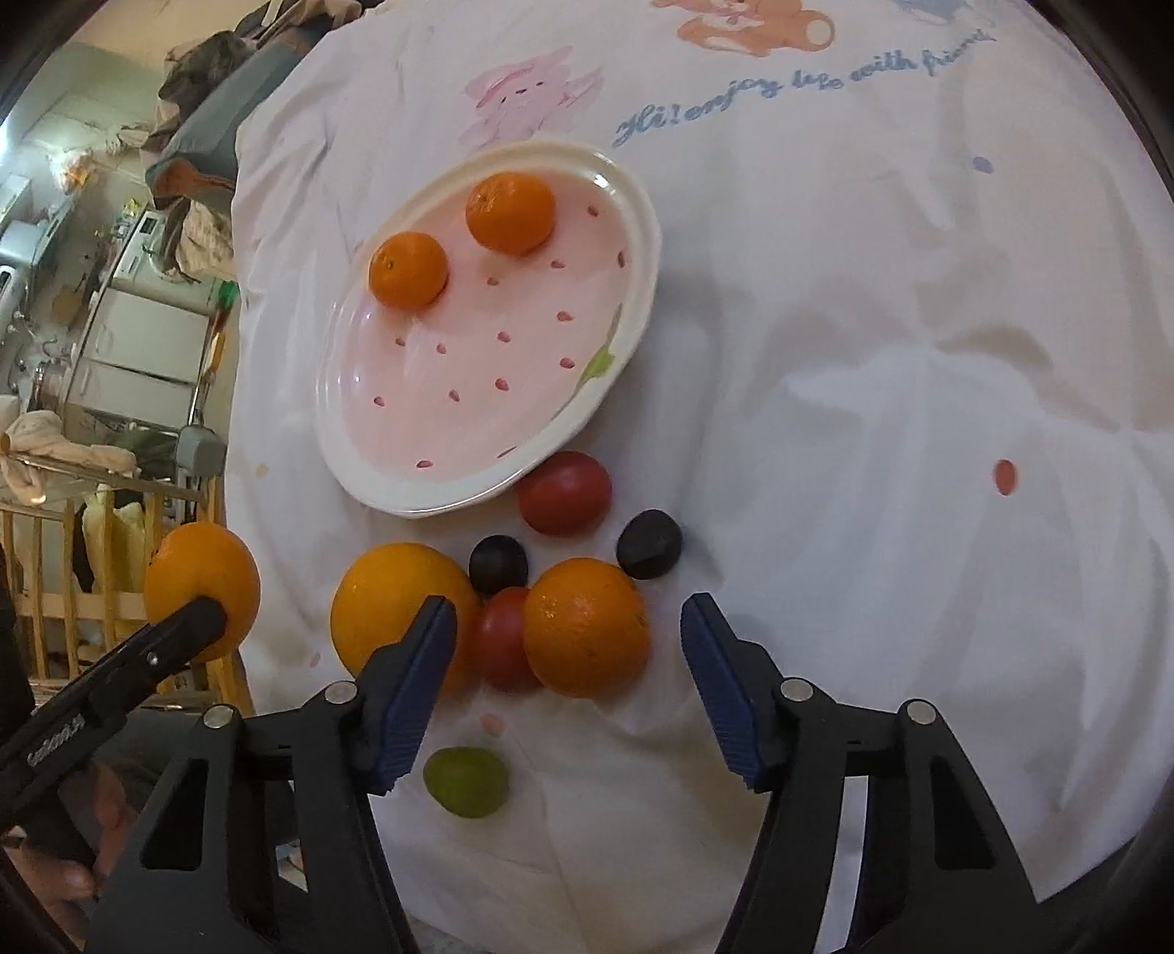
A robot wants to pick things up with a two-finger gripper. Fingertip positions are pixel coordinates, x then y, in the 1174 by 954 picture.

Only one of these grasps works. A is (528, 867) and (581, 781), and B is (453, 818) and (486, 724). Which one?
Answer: B

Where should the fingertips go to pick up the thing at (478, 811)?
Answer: [[467, 714], [471, 831]]

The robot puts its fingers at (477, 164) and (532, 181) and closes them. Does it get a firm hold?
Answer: No

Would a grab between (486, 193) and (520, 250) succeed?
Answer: Yes

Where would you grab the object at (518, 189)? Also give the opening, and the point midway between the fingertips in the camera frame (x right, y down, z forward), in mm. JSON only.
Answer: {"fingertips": [[495, 270], [518, 167]], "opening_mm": 73, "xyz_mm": [-30, -134, 190]}

